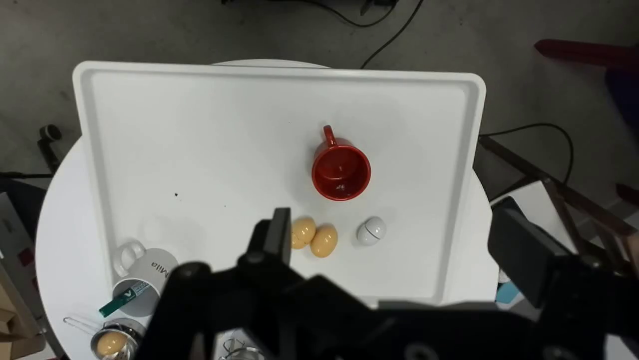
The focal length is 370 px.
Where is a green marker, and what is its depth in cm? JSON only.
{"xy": [132, 293], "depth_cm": 65.3}
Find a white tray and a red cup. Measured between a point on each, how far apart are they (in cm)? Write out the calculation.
White tray: at (202, 131), depth ≈ 62.3 cm
Red cup: at (340, 173), depth ≈ 63.6 cm
Offset across the image ≈ 24.5 cm
Depth offset = 63.6 − 62.3 = 1.3 cm
Distance = √(offset across the image² + depth offset²) = √(24.5² + 1.3²) = 24.5 cm
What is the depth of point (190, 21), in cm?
137.6
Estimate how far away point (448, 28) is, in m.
1.351
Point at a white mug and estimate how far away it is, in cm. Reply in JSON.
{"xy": [150, 265], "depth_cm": 66.1}
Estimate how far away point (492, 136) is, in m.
1.486
